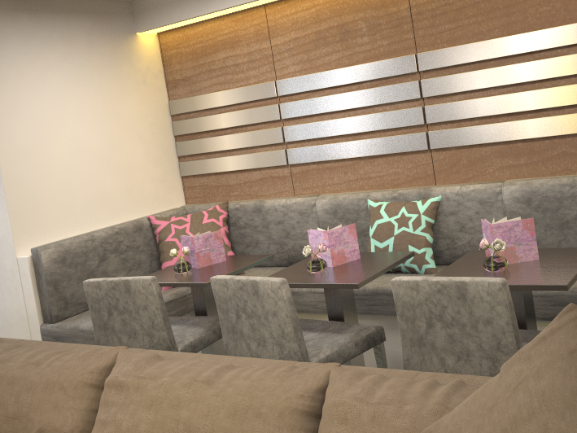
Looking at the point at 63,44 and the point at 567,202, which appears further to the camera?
the point at 63,44

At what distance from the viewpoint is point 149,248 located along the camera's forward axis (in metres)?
4.27

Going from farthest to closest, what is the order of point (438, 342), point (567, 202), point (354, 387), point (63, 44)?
point (63, 44), point (567, 202), point (438, 342), point (354, 387)

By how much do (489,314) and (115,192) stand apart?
2.75 meters

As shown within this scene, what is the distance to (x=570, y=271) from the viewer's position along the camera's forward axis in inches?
96.0

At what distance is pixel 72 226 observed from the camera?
4.05m

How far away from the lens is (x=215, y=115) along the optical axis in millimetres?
4471

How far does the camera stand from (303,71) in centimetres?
406

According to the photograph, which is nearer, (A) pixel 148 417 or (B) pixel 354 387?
(B) pixel 354 387

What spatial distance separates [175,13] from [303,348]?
249 cm

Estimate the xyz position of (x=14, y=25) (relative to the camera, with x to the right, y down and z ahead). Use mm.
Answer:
(-1457, -1013, 3776)

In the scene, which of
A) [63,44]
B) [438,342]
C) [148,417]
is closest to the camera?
[148,417]

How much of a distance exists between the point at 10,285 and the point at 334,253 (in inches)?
71.8

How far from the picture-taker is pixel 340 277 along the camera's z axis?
289 centimetres

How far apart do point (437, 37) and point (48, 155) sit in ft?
7.12

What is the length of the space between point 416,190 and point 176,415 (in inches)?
80.3

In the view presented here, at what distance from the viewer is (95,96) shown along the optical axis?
420cm

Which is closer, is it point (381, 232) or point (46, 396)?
point (46, 396)

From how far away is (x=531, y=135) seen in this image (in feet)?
11.1

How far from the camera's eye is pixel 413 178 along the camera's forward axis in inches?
150

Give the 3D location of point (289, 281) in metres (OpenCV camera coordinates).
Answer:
(0.00, 0.26, 2.96)

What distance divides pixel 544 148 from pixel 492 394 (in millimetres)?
2293

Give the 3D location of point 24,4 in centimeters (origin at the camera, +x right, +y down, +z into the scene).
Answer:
(-143, -114, 383)
